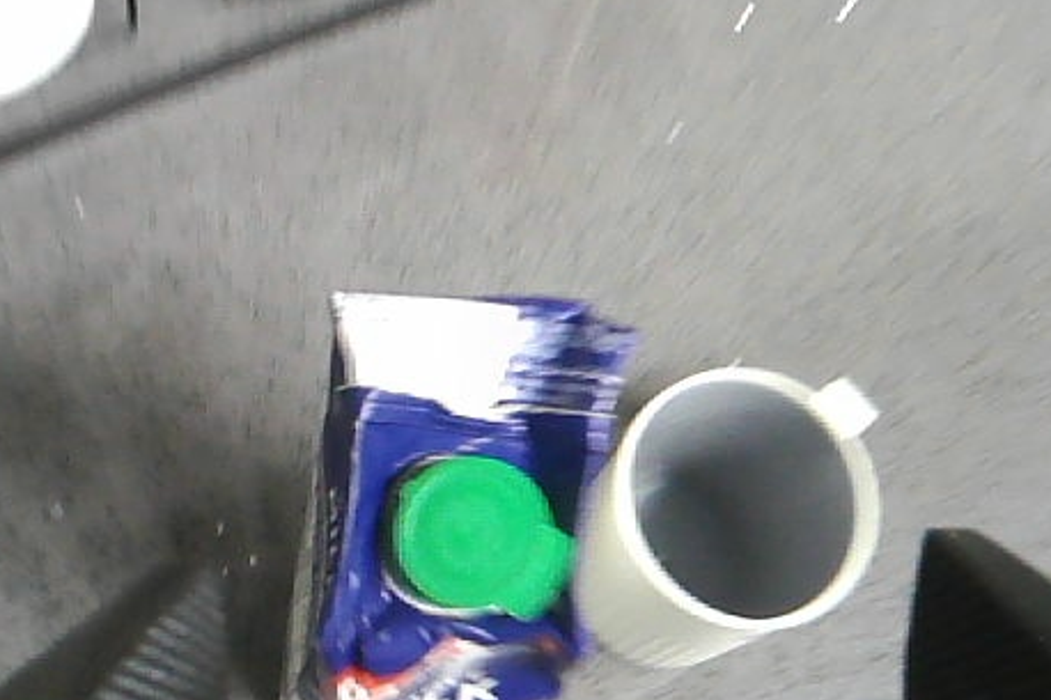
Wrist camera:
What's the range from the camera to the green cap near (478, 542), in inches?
9.0 in.
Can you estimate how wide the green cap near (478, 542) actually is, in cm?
3.8 cm.
